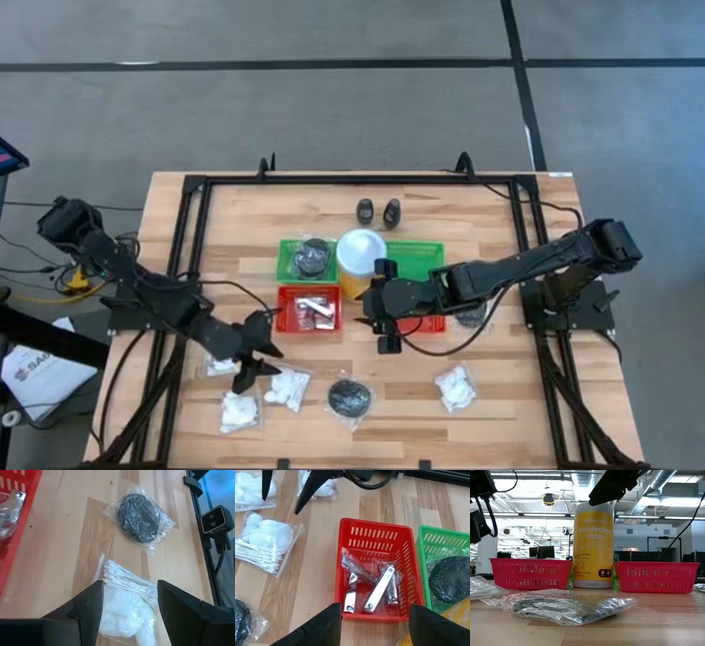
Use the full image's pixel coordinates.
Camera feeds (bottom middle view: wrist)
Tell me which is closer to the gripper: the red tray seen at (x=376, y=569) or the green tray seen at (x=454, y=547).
red tray
